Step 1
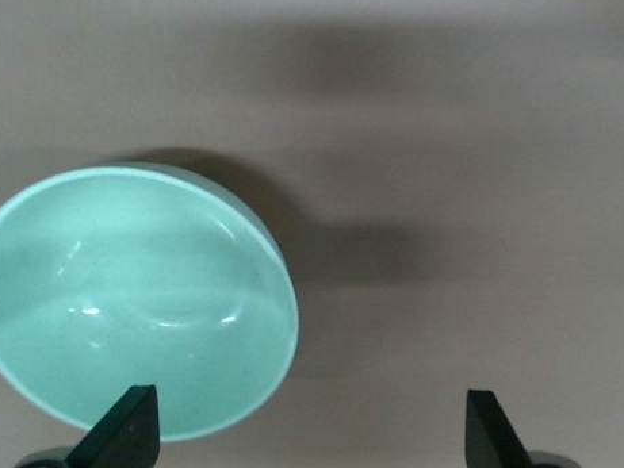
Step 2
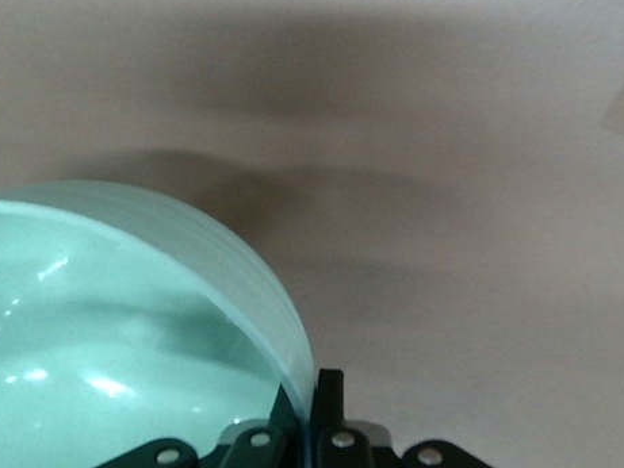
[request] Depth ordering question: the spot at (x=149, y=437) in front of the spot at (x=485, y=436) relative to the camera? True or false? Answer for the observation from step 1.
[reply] False.
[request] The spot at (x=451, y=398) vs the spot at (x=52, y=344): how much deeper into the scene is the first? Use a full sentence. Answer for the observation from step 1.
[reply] The spot at (x=451, y=398) is farther from the camera than the spot at (x=52, y=344) by 50 mm.
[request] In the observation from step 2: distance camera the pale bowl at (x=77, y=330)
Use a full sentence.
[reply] Along the camera's viewing axis, the pale bowl at (x=77, y=330) is 189 mm out.
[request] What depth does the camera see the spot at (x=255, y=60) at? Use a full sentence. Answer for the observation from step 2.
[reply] The photo places the spot at (x=255, y=60) at a depth of 180 mm.
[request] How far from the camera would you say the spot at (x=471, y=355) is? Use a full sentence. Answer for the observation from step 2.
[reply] The spot at (x=471, y=355) sits 218 mm from the camera.
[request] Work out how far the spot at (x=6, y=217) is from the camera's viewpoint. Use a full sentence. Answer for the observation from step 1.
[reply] The depth of the spot at (x=6, y=217) is 226 mm.
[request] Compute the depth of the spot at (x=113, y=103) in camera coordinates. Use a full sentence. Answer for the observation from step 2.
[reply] The camera is separated from the spot at (x=113, y=103) by 198 mm.
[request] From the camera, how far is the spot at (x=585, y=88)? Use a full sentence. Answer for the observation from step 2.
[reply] Relative to the camera, the spot at (x=585, y=88) sits at a depth of 164 mm.
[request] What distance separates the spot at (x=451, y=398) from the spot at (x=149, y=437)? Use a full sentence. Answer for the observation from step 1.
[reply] In the real scene, the spot at (x=451, y=398) and the spot at (x=149, y=437) are separated by 211 mm, point to point.
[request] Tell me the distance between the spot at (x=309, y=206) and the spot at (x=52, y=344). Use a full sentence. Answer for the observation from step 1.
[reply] Measured point to point, the spot at (x=309, y=206) and the spot at (x=52, y=344) are 140 mm apart.
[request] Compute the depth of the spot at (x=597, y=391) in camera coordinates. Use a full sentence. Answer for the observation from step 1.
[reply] The spot at (x=597, y=391) sits 306 mm from the camera.
